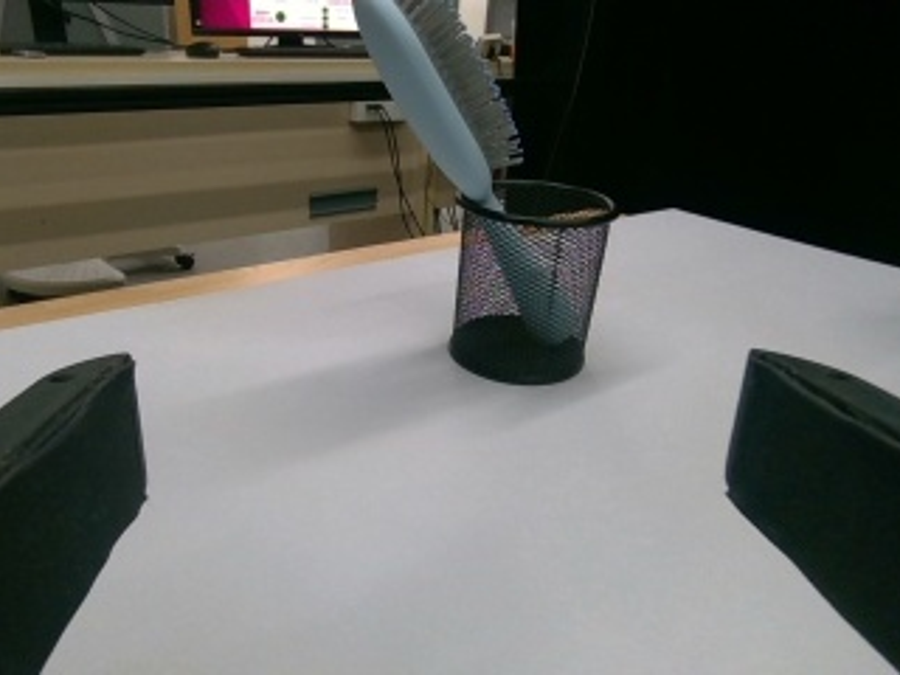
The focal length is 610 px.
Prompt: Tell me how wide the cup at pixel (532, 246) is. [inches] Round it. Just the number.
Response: 3

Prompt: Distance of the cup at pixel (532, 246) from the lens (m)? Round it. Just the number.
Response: 0.31

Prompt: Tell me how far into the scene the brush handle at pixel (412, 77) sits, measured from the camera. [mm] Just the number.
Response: 278

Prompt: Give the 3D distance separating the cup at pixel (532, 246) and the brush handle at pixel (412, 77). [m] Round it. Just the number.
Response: 0.10

